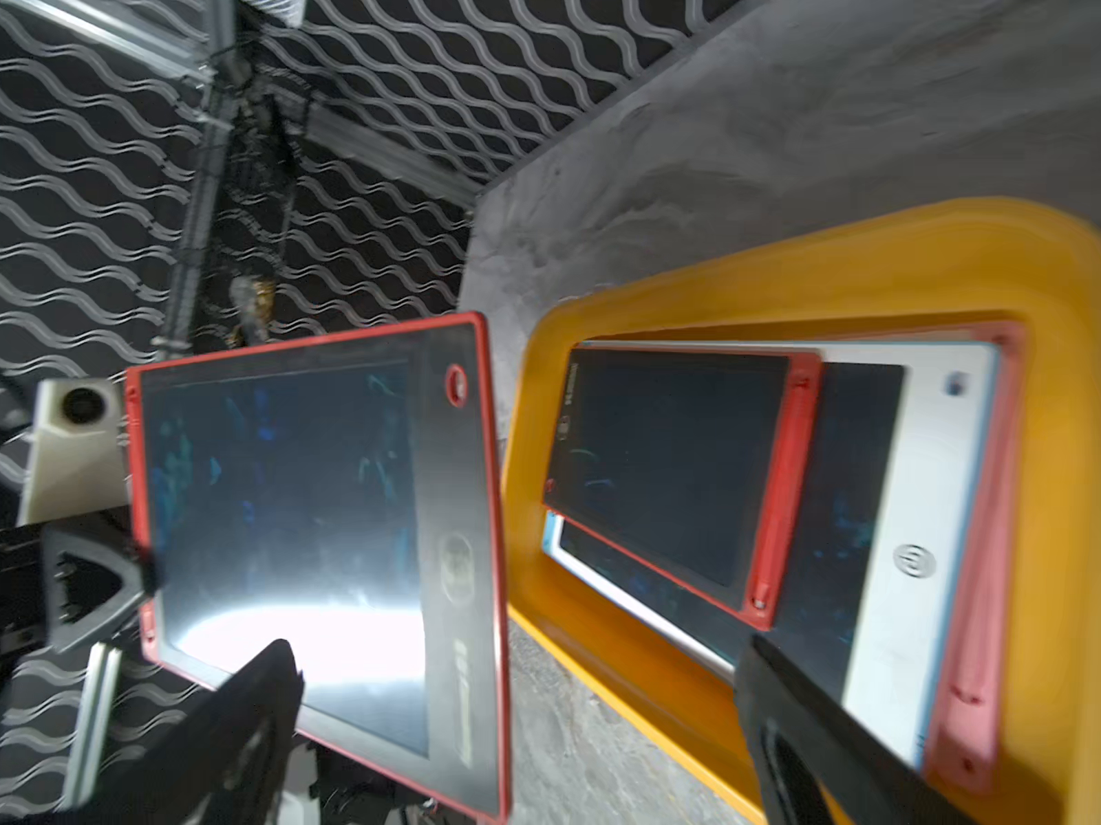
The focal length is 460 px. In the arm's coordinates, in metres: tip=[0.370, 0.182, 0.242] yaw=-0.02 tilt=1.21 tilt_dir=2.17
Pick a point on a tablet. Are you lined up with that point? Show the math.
Tablet: pixel (313, 451)
Going straight down, the gripper lands at: (922, 647)
Error right in the image ≈ -0.102 m
Error up in the image ≈ 0.065 m
Image right, in the arm's axes = (cos(yaw), sin(yaw)) = (cos(-0.02), sin(-0.02)) = (1.000, -0.020)
Image up, in the arm's axes = (-sin(yaw), cos(yaw)) = (0.020, 1.000)
Move = error right · image right + error up · image up = -0.102 · (1.000, -0.020) + 0.065 · (0.020, 1.000) = (-0.101, 0.067) m
Goal = tip + move = (0.370, 0.182) + (-0.101, 0.067) = (0.269, 0.249) m
Length of the move = √((-0.101)² + 0.067²) = 0.121 m
Lined up (within 0.02 m)? 0.121 ≥ 0.02, so no
